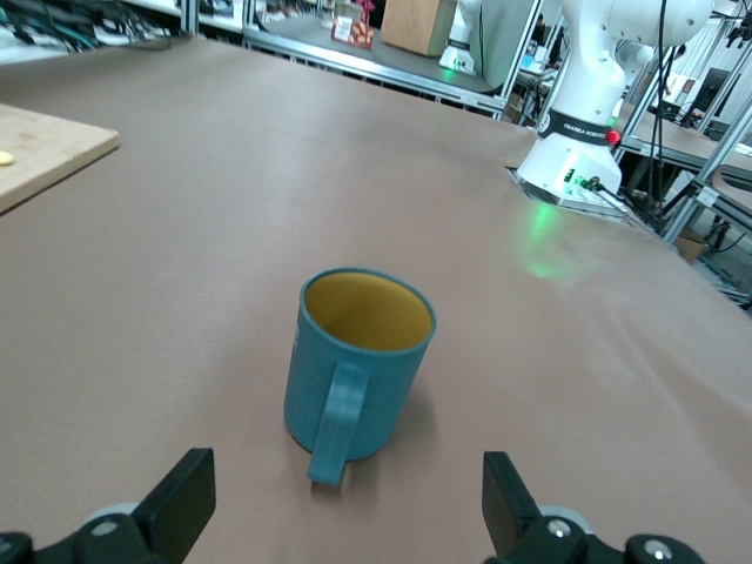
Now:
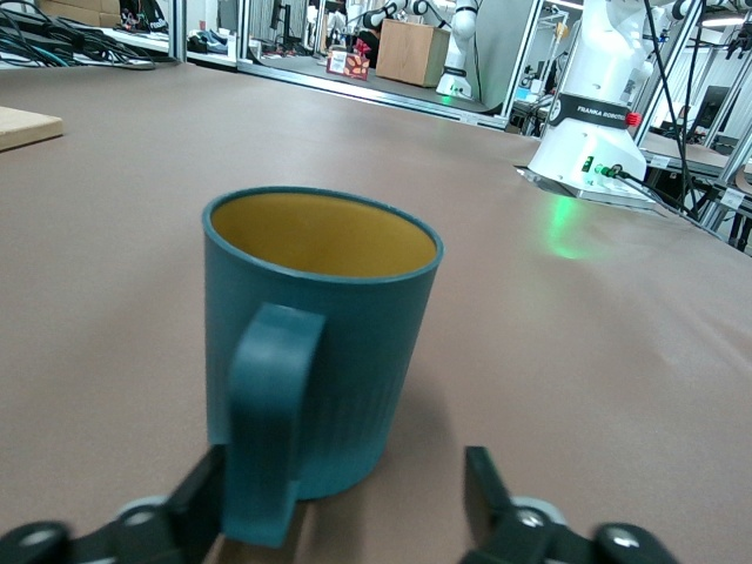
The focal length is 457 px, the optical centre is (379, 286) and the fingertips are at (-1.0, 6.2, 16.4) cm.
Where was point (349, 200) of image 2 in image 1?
[381, 277]
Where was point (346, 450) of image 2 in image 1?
[371, 434]
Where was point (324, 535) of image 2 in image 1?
[357, 480]
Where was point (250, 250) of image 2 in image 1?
[326, 325]
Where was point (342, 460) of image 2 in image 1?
[368, 439]
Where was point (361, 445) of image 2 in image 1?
[379, 432]
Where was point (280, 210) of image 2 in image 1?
[336, 283]
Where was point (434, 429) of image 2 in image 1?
[423, 418]
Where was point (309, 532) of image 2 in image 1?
[348, 478]
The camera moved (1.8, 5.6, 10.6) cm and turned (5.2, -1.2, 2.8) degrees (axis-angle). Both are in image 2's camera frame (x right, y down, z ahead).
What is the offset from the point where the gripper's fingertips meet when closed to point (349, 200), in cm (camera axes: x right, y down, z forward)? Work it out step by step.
In image 1: (381, 277)
Lens distortion: small
With the camera's turn undone = (381, 277) rotated by (-5.2, 1.2, -2.8) degrees = (391, 318)
Disparity in y = 318 - 200 = 118 px
Pixels from centre = 318 - 286 = 32 px
Depth = (focal length · move down - pixels from centre · move ahead) / disparity = (457 · 5.6 - 32 · 10.6) / 118 = (2559.2 - 339.2) / 118 = 2220 / 118 = 18.8 cm
Right of the camera = (x - centre x) · depth / focal length = (349 - 379) · 18.8 / 457 = -1.2 cm
Down from the camera = (y - centre y) · depth / focal length = (200 - 286) · 18.8 / 457 = -3.5 cm
Offset = (right, down, depth) - fingertips = (-1.2, -3.5, 18.8) - (-1.0, 6.2, 16.4) = (-0.2, -9.7, 2.4) cm
Would closing now pinch that exact spot? no
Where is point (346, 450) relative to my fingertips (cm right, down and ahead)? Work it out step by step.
In image 1: (371, 434)
Lens distortion: small
With the camera's turn undone = (371, 434) rotated by (-5.2, 1.2, -2.8) degrees = (389, 481)
Disparity in x = 389 - 346 = 43 px
Pixels from centre = 389 - 379 = 10 px
Depth = (focal length · move right - pixels from centre · move ahead) / disparity = (457 · 1.8 - 10 · 10.6) / 43 = (822.6 - 106) / 43 = 716.6 / 43 = 16.7 cm
Right of the camera = (x - centre x) · depth / focal length = (346 - 379) · 16.7 / 457 = -1.2 cm
Down from the camera = (y - centre y) · depth / focal length = (450 - 286) · 16.7 / 457 = 6.0 cm
Offset = (right, down, depth) - fingertips = (-1.2, 6.0, 16.7) - (-1.0, 6.2, 16.4) = (-0.2, -0.2, 0.3) cm
Would closing now pinch that exact spot? yes
